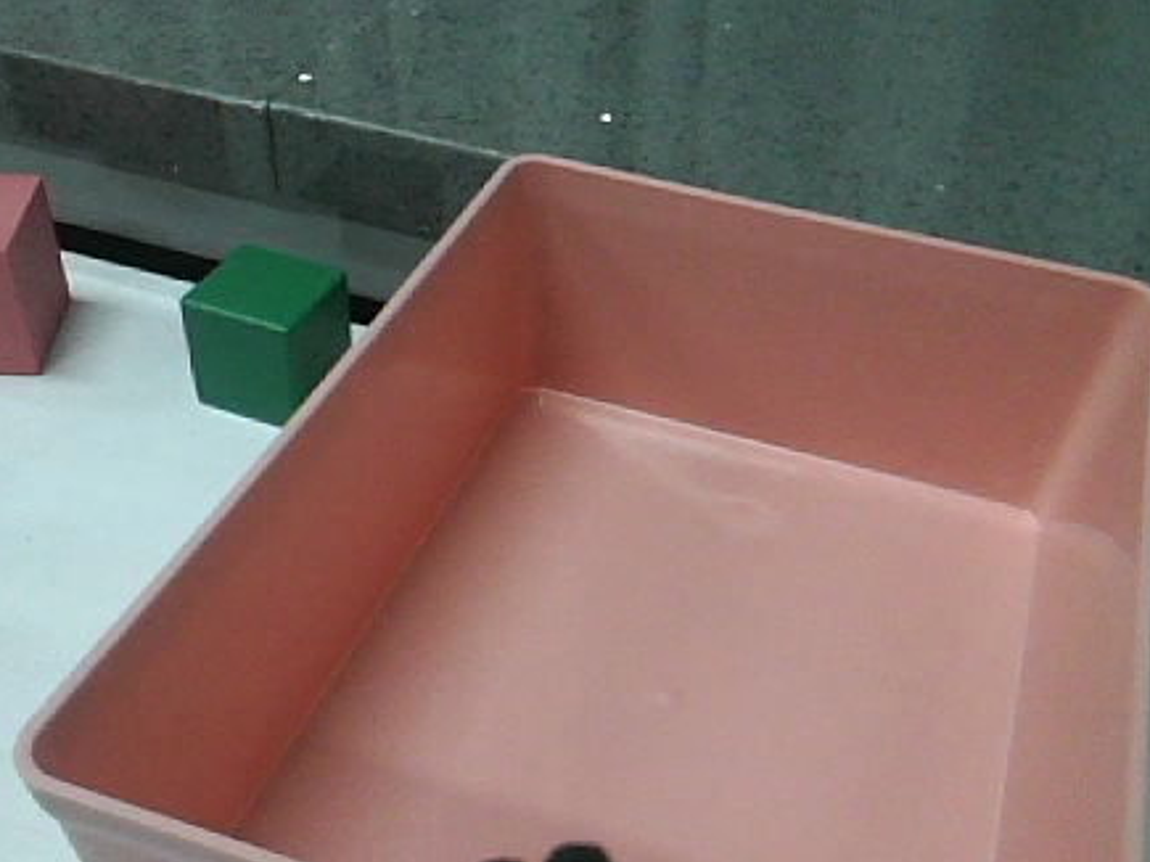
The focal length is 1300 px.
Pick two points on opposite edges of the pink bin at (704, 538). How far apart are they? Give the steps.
Physical size ~ 23.9 cm
Edges: (165, 572), (1143, 776)
Apparent size = sqrt((1143 - 165)**2 + (776 - 572)**2) = 999 px
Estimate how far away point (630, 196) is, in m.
0.484
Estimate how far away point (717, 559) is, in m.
0.487
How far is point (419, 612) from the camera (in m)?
0.458
